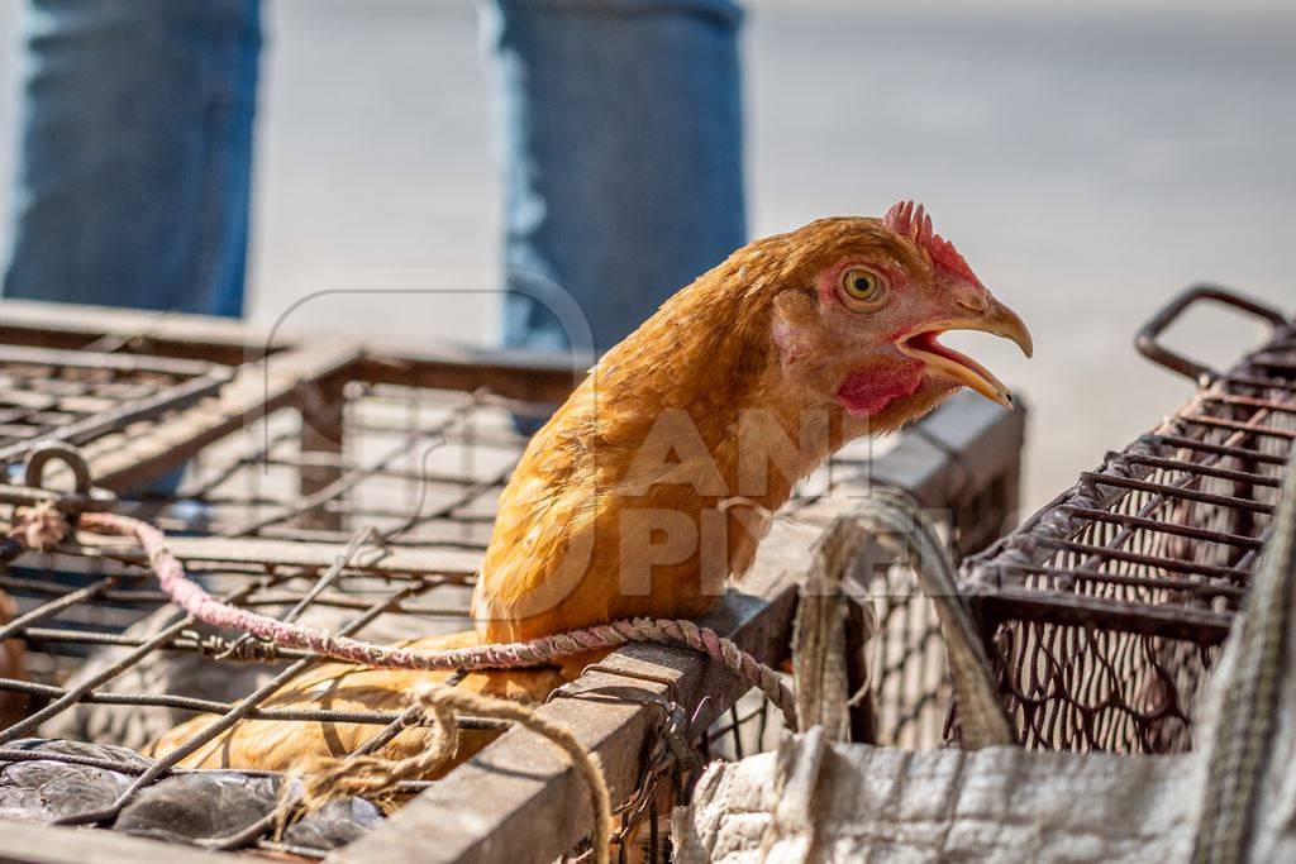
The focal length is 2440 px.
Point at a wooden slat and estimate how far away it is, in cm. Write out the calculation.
Pixel: (949, 439)
Endpoints: (875, 482), (1025, 416)
Span in pixels = √((1025 - 875)² + (482 - 416)²) = 164 px
Physical span ≈ 9.9 cm
Depth = focal length · physical span / span in pixels = 2440 · 9.9 / 164 = 147.3 cm
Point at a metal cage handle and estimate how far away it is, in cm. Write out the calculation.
Pixel: (1173, 315)
Endpoints: (1139, 353), (1257, 301)
Span in pixels = √((1257 - 1139)² + (353 - 301)²) = 129 px
Physical span ≈ 7.2 cm
Depth = focal length · physical span / span in pixels = 2440 · 7.2 / 129 = 136.2 cm
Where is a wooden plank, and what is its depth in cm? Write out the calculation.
Pixel: (300, 554)
Endpoints: (82, 547), (479, 562)
Span in pixels = √((479 - 82)² + (562 - 547)²) = 397 px
Physical span ≈ 18.9 cm
Depth = focal length · physical span / span in pixels = 2440 · 18.9 / 397 = 116.2 cm
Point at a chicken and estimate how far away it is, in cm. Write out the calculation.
Pixel: (686, 448)
Endpoints: (206, 765), (952, 248)
Span in pixels = √((952 - 206)² + (765 - 248)²) = 908 px
Physical span ≈ 37.6 cm
Depth = focal length · physical span / span in pixels = 2440 · 37.6 / 908 = 101.0 cm
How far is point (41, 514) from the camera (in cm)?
118.0
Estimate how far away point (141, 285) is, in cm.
180.9
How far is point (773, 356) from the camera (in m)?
1.010
